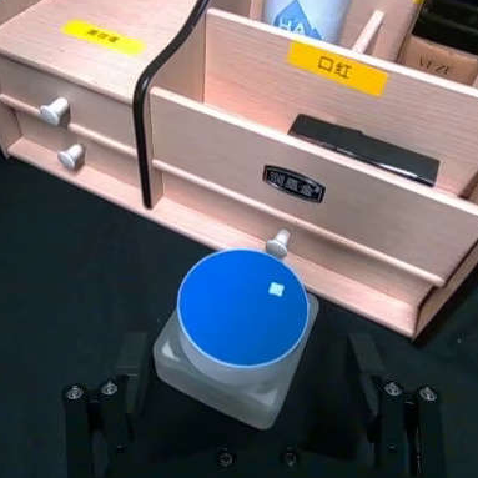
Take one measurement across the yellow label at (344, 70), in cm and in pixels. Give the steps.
Real size ≈ 4.9 cm
Endpoints: (290, 50), (384, 86)
Size in the image = √((384 - 290)² + (86 - 50)²) = 101 px
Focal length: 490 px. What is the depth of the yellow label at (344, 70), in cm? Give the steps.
Depth = focal length · real size / size in the image = 490 · 4.9 / 101 = 23.8 cm
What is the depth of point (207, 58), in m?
0.274
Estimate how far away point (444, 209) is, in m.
0.197
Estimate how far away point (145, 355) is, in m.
0.151
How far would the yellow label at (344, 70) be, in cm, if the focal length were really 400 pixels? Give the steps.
Depth = focal length · real size / size in the image = 400 · 4.9 / 101 = 19.4 cm
